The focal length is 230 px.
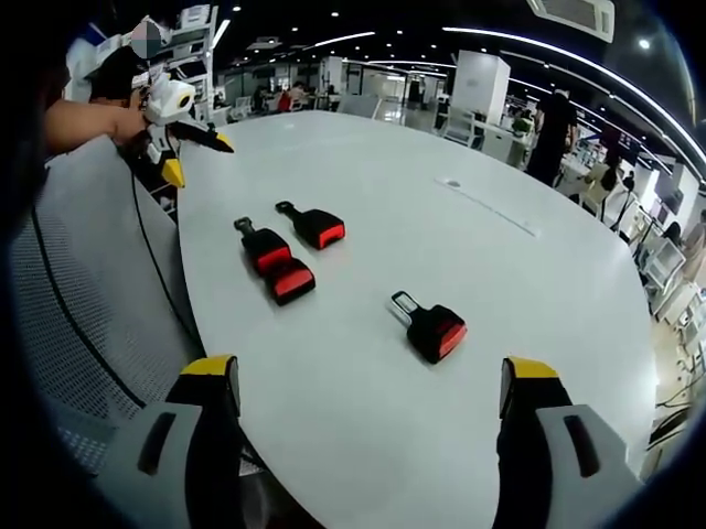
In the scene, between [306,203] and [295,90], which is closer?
[306,203]

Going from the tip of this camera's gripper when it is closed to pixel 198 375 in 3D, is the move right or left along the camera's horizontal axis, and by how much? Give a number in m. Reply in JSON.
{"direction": "left", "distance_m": 0.077}

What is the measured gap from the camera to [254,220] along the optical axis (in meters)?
0.374

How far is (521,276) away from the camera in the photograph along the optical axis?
0.317 metres

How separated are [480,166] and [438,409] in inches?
34.80

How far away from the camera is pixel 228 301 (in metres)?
0.246

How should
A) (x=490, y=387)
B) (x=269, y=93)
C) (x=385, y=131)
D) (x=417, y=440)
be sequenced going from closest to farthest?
(x=417, y=440), (x=490, y=387), (x=385, y=131), (x=269, y=93)

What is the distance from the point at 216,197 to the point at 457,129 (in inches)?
166.67

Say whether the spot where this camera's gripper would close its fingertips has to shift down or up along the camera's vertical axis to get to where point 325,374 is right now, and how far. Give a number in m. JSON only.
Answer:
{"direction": "down", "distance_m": 0.040}

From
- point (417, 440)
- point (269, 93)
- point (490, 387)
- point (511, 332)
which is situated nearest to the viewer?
point (417, 440)

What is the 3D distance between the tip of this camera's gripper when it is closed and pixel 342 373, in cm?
8.7

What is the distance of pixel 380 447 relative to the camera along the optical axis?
0.484ft

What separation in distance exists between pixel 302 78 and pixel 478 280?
7.153 metres

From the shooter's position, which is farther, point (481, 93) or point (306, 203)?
point (481, 93)

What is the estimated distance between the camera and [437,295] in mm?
277

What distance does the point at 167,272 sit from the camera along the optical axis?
0.838ft

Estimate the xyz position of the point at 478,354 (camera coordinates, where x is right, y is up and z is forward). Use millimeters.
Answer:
(126, -99, 217)

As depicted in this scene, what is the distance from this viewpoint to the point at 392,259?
0.322 metres

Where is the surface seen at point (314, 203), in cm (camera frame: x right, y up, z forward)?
(-8.8, 11.4, 42.9)

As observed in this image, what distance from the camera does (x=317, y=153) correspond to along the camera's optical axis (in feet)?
2.232

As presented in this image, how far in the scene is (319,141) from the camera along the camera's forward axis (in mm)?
805

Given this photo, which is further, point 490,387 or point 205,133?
point 205,133

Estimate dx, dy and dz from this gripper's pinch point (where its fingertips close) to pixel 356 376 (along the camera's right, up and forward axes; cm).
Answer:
(-0.8, -4.2, 7.2)

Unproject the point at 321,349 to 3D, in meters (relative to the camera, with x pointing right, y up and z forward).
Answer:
(-0.039, -0.084, 0.215)

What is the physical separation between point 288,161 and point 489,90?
494.6cm

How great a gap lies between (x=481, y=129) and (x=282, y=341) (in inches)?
167.79
